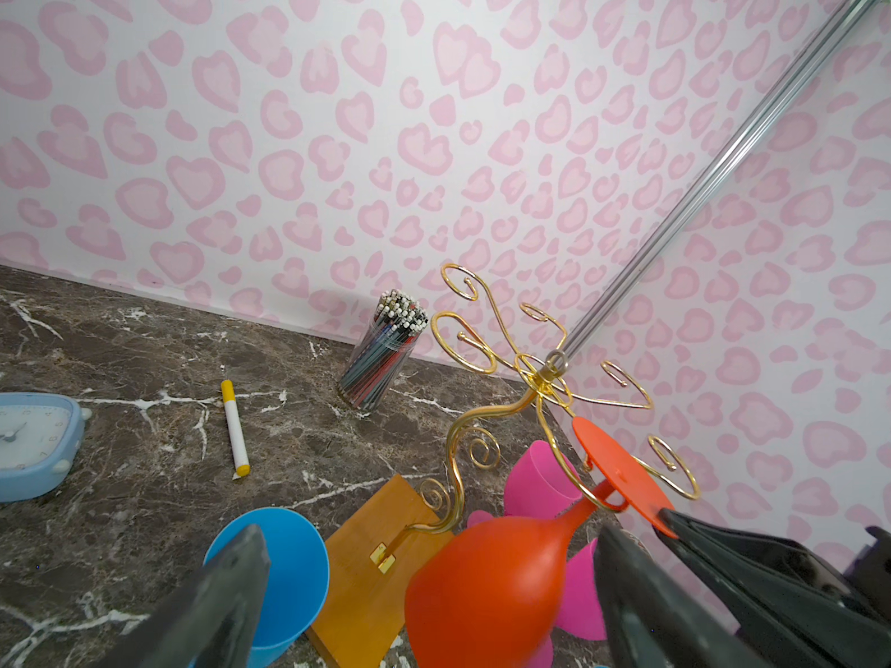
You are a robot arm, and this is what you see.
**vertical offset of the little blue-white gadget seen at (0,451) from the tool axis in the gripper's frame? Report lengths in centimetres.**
It's 15.0 cm down.

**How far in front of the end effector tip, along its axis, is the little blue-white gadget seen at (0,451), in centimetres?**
That'd be 19.6 cm.

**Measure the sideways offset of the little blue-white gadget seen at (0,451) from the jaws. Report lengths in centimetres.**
It's 37.3 cm left.

